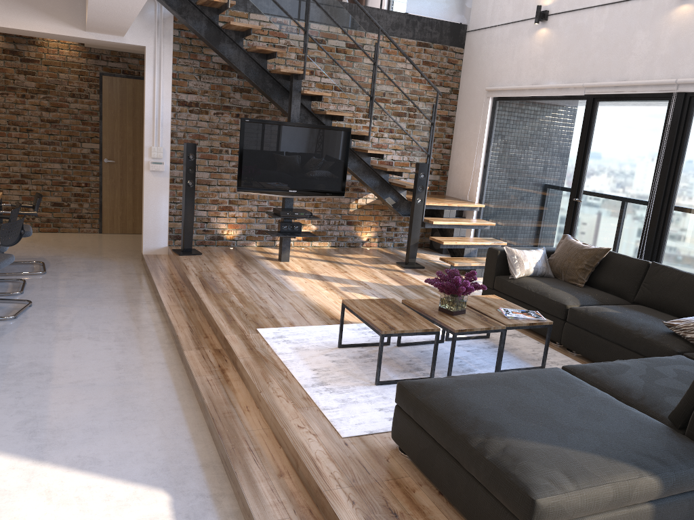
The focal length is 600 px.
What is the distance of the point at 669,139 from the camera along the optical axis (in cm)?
515

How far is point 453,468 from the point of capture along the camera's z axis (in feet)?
8.02

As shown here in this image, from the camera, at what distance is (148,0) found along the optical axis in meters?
6.26

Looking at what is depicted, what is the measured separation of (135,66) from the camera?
794 cm

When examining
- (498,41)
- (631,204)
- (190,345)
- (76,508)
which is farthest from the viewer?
(498,41)

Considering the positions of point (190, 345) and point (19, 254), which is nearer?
point (190, 345)

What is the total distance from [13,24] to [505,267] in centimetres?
524

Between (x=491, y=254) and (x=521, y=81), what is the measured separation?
100 inches

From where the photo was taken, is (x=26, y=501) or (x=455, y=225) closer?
(x=26, y=501)

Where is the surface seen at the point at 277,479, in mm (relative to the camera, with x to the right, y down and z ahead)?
(-319, 968, 2761)

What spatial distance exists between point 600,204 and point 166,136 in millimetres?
4629

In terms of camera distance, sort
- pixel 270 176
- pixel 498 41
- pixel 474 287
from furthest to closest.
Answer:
pixel 498 41 → pixel 270 176 → pixel 474 287

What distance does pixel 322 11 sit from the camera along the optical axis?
6031 millimetres

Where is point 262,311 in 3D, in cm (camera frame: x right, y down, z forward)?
(-68, 34, 486)

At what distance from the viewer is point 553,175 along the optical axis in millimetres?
6468

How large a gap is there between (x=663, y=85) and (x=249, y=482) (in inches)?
186

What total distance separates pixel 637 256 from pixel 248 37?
4.67 meters

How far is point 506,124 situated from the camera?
717 centimetres

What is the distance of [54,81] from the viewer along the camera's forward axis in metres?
7.62

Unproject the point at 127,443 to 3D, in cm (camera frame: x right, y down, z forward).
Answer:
(-115, 91, 314)

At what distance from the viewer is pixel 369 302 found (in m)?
4.10

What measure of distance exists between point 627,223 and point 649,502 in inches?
152

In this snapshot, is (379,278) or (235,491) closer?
(235,491)
